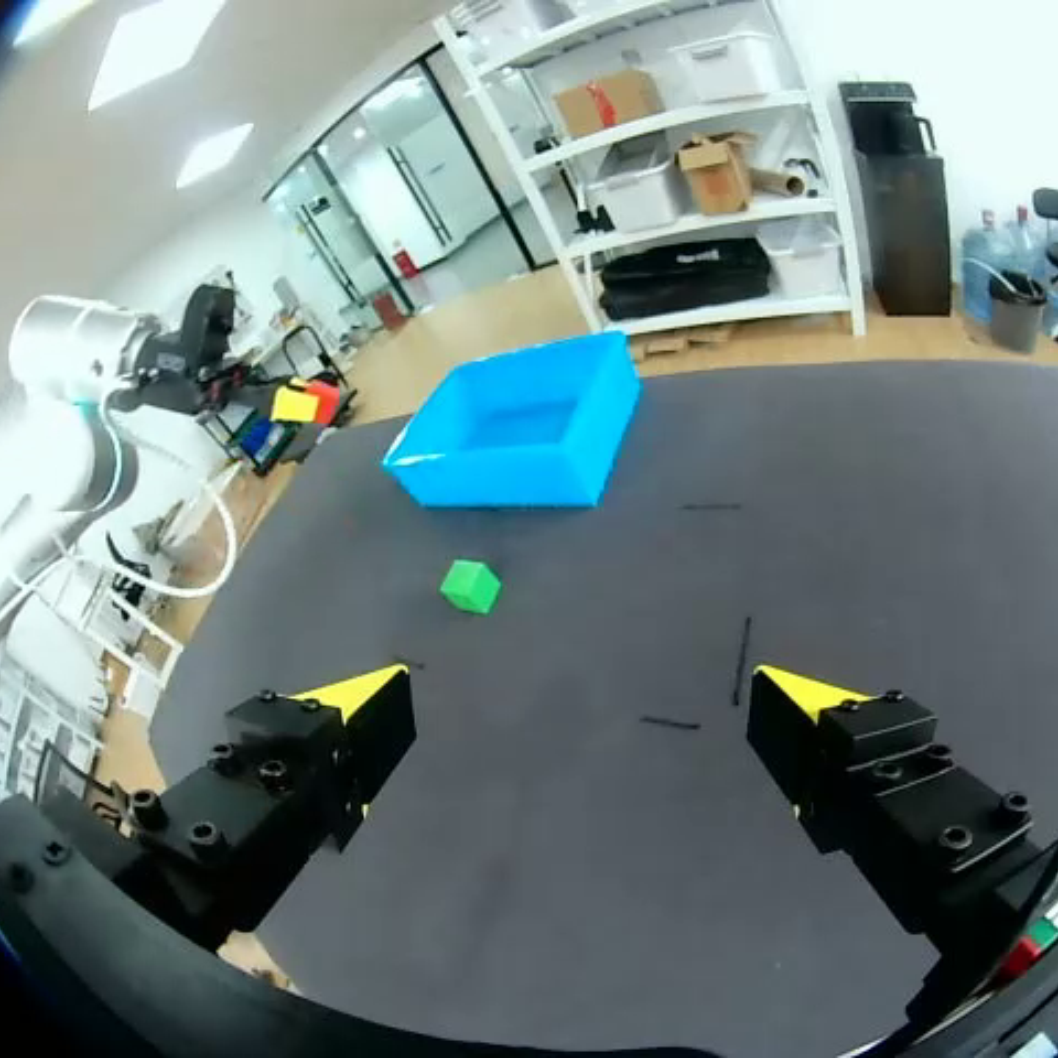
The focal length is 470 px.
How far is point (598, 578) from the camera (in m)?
0.34
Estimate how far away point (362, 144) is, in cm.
276.4
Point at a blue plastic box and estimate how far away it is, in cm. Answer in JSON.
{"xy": [521, 428], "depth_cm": 51.3}
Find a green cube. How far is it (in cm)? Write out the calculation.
Location: (472, 585)
Edges: (449, 575), (496, 598)
Size in the image = √((496 - 449)² + (598 - 575)²) = 52 px
Physical size ≈ 4.2 cm
Distance from the camera = focal length × physical size / size in the image = 470 × 4.2 / 52 = 38.0 cm
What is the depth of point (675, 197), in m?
1.37
